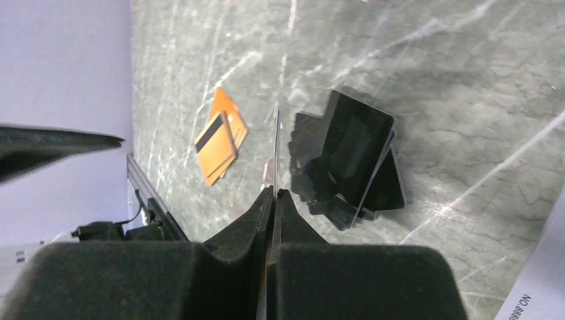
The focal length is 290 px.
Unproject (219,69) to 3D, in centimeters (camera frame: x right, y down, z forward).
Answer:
(-7.9, -10.4, 33.4)

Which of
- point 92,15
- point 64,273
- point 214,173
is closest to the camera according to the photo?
point 64,273

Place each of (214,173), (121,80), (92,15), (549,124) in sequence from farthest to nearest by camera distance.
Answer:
(121,80) → (92,15) → (214,173) → (549,124)

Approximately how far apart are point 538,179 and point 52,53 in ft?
2.43

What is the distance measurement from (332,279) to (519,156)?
147 millimetres

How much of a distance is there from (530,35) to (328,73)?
4.64 inches

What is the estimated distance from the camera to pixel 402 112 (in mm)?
174

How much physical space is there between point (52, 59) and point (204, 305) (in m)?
0.72

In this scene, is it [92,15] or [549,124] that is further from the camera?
[92,15]

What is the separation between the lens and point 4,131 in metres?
0.11

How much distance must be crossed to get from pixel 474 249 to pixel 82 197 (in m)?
0.82

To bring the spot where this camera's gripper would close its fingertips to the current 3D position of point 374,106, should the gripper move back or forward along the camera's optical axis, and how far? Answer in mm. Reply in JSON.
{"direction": "forward", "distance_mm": 39}

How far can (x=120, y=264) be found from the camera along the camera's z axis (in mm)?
32

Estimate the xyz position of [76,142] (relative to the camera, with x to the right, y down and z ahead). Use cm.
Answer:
(-9.0, -0.7, 12.2)

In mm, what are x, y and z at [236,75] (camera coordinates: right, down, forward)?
(-54, -89, 309)

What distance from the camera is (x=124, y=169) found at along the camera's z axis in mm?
745

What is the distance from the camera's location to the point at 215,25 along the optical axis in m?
0.33

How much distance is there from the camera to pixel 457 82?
0.15m

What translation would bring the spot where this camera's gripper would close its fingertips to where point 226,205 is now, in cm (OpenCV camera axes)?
(-7.0, 4.0, 20.9)

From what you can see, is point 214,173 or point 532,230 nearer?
point 532,230

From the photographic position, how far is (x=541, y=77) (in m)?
0.12

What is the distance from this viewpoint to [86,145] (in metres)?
0.12

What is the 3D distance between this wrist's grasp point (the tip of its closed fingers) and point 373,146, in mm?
73

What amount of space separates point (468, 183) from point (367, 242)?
3.17 inches

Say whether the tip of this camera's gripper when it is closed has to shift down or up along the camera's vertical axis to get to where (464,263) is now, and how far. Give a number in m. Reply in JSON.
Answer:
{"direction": "down", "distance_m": 0.039}

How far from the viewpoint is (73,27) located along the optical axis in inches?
21.94

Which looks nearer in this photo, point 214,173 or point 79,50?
point 214,173
